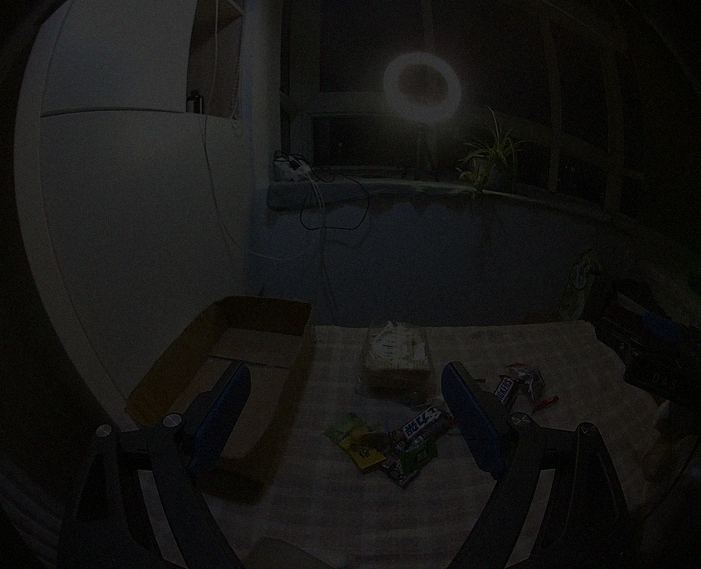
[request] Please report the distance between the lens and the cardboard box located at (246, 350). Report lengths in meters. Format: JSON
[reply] {"answer_m": 0.386}
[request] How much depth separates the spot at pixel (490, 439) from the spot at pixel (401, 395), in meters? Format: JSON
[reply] {"answer_m": 0.251}
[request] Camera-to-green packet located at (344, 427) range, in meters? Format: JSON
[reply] {"answer_m": 0.276}
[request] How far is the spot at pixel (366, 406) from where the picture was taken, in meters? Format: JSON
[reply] {"answer_m": 0.307}
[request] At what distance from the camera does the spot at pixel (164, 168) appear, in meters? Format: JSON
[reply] {"answer_m": 0.337}
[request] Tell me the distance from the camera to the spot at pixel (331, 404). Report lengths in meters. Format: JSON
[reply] {"answer_m": 0.310}
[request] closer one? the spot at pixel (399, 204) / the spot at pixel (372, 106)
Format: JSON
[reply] {"answer": "spot at pixel (399, 204)"}
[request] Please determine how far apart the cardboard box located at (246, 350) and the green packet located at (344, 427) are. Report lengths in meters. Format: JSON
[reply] {"answer_m": 0.197}
